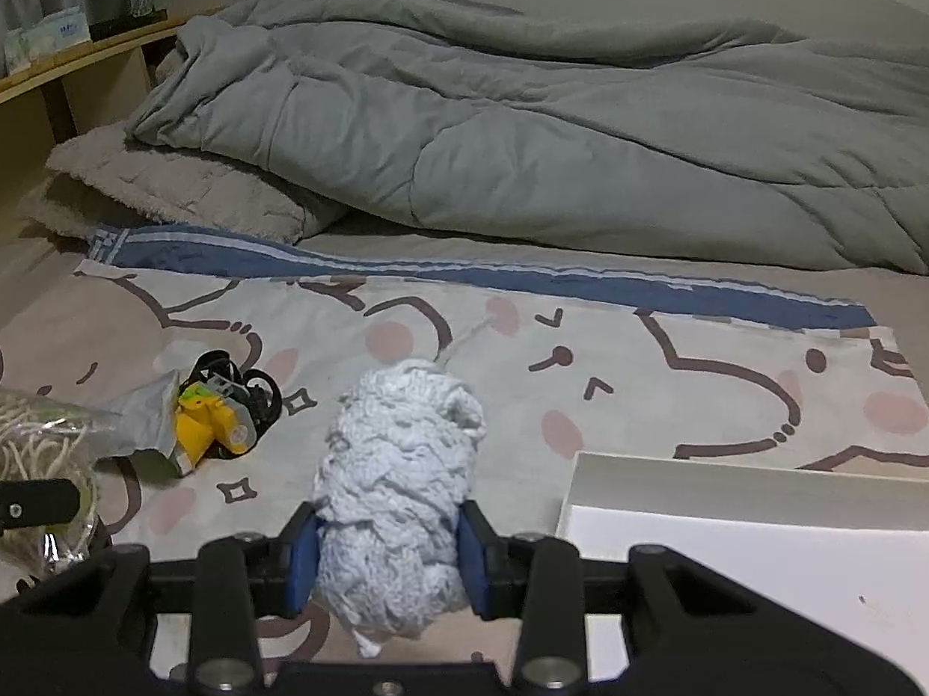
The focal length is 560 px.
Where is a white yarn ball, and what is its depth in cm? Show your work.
Location: (399, 466)
Edge pixels: (312, 499), (458, 515)
Size in pixels = sqrt((458 - 312)^2 + (515 - 499)^2) = 147 px
True size: about 3.4 cm
Distance = focal length * true size / size in pixels = 560 * 3.4 / 147 = 13.0 cm
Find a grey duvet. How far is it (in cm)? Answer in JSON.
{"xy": [731, 142], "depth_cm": 54.9}
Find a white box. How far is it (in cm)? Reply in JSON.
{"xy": [852, 574], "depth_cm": 25.4}
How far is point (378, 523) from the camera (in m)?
0.123
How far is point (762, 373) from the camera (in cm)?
40.5
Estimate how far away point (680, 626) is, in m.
0.061
